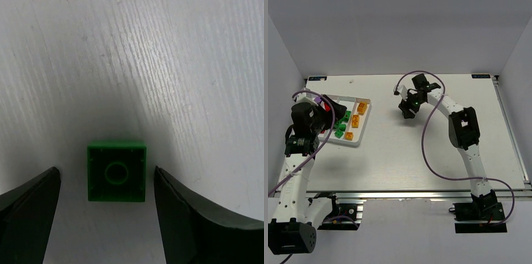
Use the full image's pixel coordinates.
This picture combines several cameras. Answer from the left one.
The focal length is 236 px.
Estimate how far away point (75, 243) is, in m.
0.162
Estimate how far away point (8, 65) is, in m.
0.139
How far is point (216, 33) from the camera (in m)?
0.132
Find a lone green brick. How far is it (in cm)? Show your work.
Pixel: (116, 171)
Endpoints: (87, 171), (145, 171)
Size in pixels = 145 - 87 = 58 px
Physical size: about 3.1 cm
Depth = focal length * physical size / size in pixels = 236 * 3.1 / 58 = 12.6 cm
